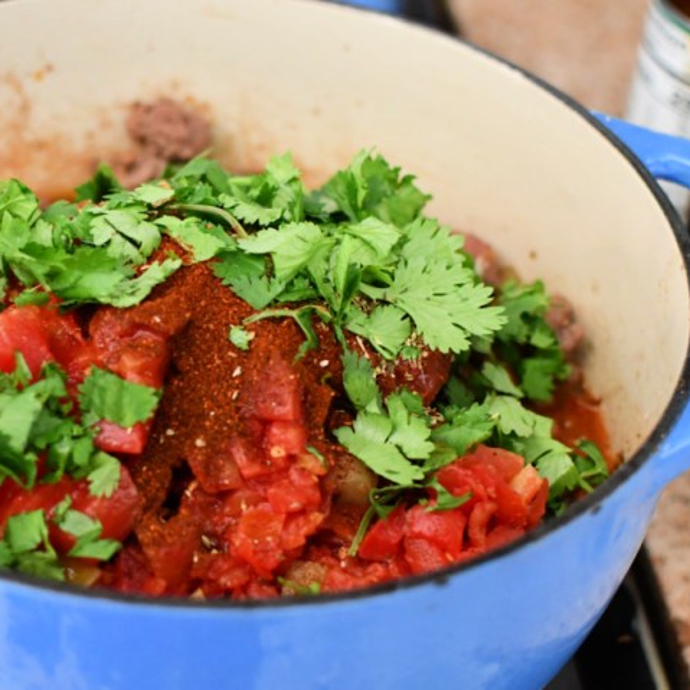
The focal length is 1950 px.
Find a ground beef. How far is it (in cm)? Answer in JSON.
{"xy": [160, 139], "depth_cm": 61.1}
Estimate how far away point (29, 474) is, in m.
0.46
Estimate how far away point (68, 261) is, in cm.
49.6
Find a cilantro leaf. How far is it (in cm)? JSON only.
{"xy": [391, 440], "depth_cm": 48.6}
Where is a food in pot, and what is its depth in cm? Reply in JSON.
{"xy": [180, 383], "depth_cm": 48.5}
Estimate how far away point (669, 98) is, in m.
0.65
